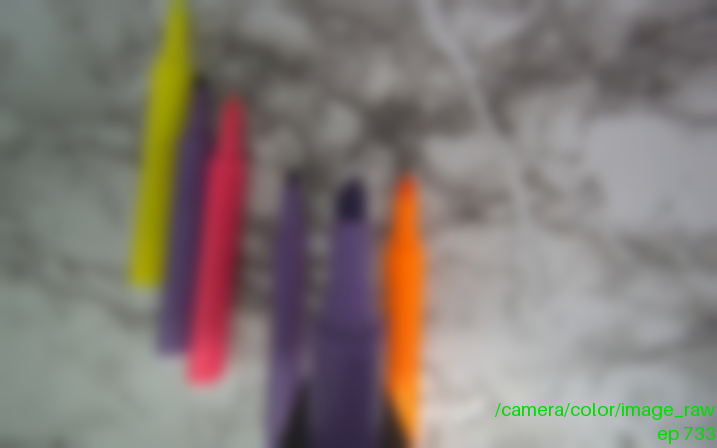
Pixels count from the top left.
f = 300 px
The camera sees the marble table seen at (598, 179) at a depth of 4.6 inches.
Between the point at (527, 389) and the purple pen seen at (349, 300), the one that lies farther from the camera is the point at (527, 389).
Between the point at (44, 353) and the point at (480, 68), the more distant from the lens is the point at (44, 353).
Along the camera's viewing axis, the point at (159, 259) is 5.2 inches out.
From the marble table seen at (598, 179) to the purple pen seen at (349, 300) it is 4.4 inches.
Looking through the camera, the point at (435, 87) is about 4.8 inches away.
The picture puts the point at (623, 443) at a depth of 4.8 inches.
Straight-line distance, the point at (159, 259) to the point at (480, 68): 6.2 inches.
